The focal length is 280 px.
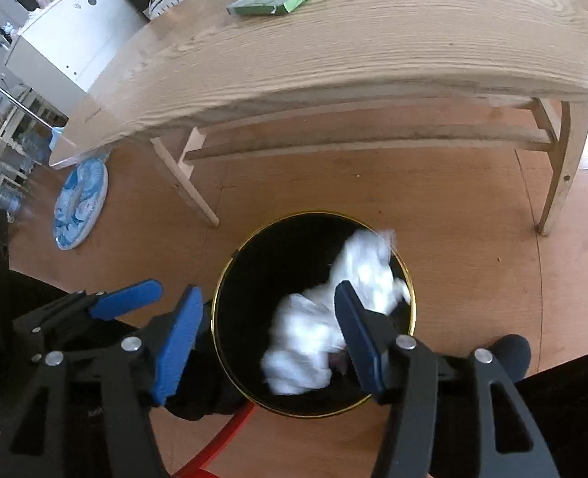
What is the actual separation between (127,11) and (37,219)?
1.72 m

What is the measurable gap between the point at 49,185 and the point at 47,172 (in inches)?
13.25

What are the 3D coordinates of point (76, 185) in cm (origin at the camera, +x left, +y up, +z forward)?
(107.6, 25.1, 104.6)

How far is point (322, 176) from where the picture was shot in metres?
0.66

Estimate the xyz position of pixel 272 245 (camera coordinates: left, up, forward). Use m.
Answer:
(0.029, -0.009, 0.381)

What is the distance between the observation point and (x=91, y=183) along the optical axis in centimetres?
101.3

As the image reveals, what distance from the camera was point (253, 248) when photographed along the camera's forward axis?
0.37 metres

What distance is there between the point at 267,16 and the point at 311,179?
462 mm

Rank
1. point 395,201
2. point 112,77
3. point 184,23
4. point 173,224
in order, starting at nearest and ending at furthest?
point 184,23
point 112,77
point 395,201
point 173,224

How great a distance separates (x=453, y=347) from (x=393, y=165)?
418mm

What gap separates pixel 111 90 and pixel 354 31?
415mm

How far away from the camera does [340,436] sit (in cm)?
45.1

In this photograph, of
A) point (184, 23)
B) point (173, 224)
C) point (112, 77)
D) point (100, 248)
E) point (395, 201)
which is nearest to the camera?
point (184, 23)

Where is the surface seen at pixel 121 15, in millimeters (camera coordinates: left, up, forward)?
(1041, 1389, 1039)

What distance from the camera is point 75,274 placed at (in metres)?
0.96

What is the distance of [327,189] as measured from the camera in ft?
2.12

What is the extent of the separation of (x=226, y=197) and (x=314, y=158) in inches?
10.51

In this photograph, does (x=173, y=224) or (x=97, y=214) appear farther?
(x=97, y=214)

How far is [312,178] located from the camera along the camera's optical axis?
2.203 feet

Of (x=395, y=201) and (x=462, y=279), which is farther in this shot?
(x=395, y=201)

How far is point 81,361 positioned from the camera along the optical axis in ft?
0.20

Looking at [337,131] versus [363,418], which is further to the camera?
[363,418]

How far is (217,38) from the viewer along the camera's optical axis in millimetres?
244
